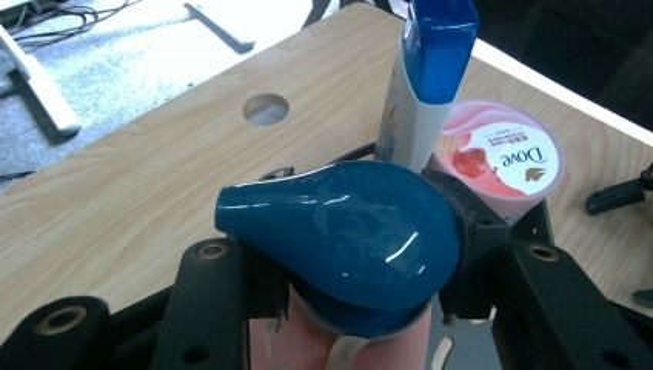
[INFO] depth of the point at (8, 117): 46.8 inches
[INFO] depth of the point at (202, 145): 13.1 inches
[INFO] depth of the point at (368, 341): 3.4 inches
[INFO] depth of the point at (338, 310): 3.2 inches
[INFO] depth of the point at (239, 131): 13.5 inches
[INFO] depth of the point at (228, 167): 12.5 inches
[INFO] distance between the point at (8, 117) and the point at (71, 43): 17.7 inches
